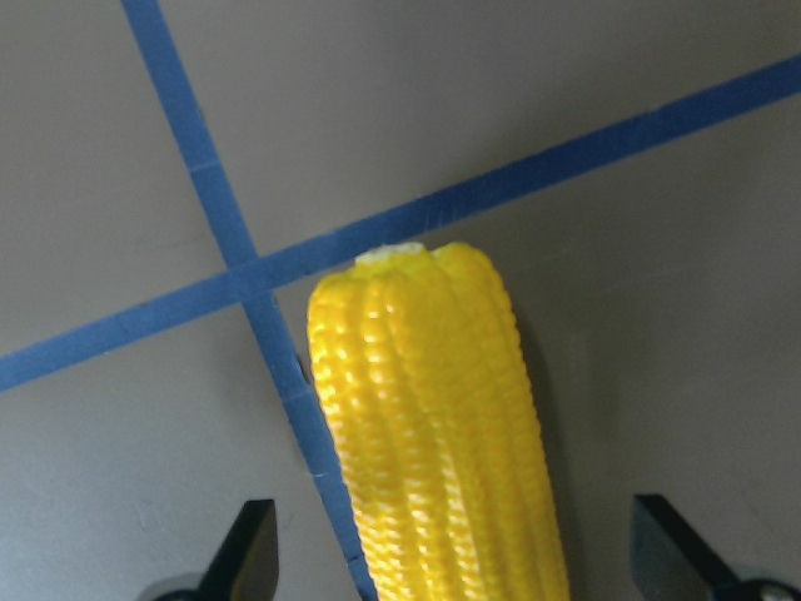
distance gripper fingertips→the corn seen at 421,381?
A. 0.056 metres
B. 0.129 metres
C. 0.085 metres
A
